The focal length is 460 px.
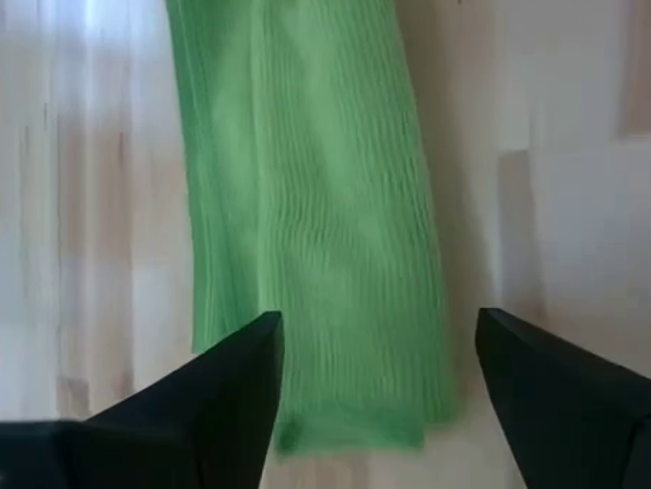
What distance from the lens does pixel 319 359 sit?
14.4cm

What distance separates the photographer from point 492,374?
96 mm

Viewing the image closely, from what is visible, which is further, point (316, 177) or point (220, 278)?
point (220, 278)

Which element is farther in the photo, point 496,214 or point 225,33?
point 225,33

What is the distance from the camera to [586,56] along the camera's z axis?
4.63 inches

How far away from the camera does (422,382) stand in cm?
13.3

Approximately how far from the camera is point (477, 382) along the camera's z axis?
5.16 inches

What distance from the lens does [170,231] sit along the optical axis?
0.715 feet

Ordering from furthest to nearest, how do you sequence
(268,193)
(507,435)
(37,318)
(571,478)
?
(37,318) → (268,193) → (507,435) → (571,478)

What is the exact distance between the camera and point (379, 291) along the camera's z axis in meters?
0.136

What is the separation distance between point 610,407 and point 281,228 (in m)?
0.108

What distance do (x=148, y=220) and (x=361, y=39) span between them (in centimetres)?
14.2

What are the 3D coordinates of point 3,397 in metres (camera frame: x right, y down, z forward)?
(-0.225, 0.107, 0.322)

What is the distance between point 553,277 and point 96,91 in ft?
0.836

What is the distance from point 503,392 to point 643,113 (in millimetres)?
77

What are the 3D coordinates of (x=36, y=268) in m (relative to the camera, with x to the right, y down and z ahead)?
(-0.186, 0.016, 0.298)

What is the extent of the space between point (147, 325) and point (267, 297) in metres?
0.102

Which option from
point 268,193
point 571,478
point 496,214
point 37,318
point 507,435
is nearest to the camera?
point 571,478

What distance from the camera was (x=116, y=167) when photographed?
9.72 inches

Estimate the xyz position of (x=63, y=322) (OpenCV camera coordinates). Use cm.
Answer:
(-15.6, 4.7, 27.4)

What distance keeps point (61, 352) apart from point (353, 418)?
212 millimetres

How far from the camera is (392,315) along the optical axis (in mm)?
135
